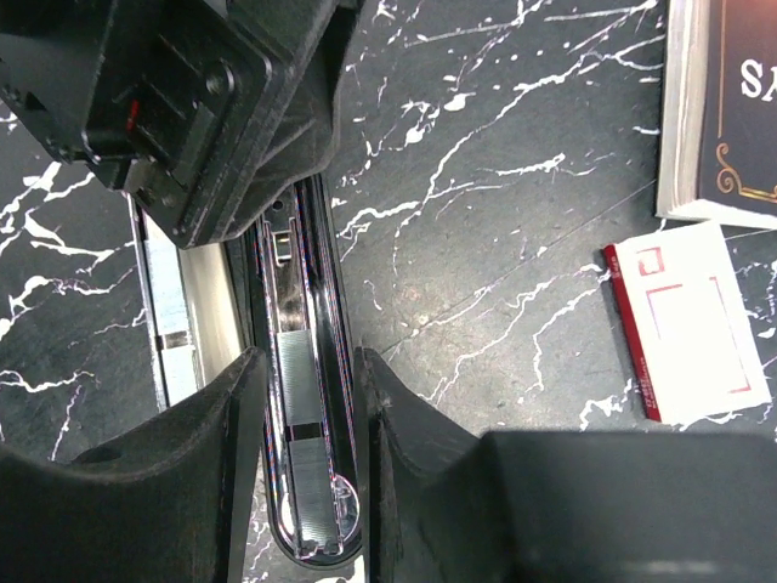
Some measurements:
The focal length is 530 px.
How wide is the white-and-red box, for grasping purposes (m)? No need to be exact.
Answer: Maybe 0.04 m.
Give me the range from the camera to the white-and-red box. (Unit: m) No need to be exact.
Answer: Roughly 0.19 m from the viewpoint.
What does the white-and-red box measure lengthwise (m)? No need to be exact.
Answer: Approximately 0.07 m.
